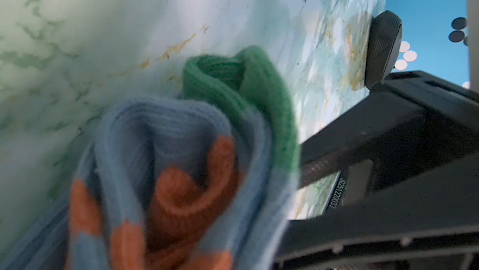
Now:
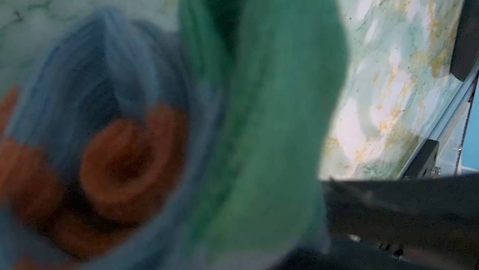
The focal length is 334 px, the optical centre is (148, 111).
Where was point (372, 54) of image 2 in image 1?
[313, 87]
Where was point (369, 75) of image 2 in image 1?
[312, 105]
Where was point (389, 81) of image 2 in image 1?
[325, 105]
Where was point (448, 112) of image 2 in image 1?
hidden
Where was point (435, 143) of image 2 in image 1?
hidden
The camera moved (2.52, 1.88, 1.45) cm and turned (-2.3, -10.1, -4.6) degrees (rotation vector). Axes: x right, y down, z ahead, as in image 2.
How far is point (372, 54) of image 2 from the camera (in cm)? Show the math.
Same point in image 1: (313, 87)
Lens distortion: small, but non-square pixels can throw off triangulation
Estimated depth ≈ 20.4 cm
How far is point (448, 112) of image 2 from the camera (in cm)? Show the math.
Same point in image 1: hidden, so can't triangulate
Estimated depth ≈ 40.8 cm
